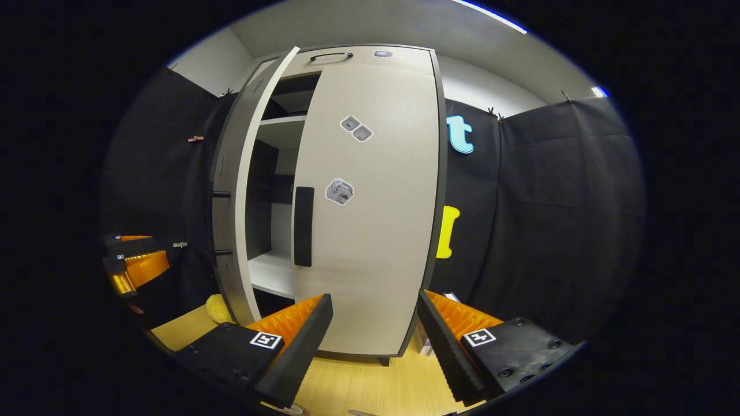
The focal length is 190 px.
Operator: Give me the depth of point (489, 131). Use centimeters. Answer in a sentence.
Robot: The camera is separated from point (489, 131) by 89.9 centimeters.
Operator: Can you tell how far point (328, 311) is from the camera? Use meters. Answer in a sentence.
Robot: The camera sees point (328, 311) at a depth of 0.130 meters.
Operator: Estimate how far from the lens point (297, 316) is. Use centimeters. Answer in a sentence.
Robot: Point (297, 316) is at a depth of 9.7 centimeters.
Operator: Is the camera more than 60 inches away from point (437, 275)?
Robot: No.
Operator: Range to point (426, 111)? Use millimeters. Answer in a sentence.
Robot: Point (426, 111) appears at a camera distance of 284 millimeters.
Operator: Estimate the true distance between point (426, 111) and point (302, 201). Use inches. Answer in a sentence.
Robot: The distance of point (426, 111) from point (302, 201) is about 11.2 inches.
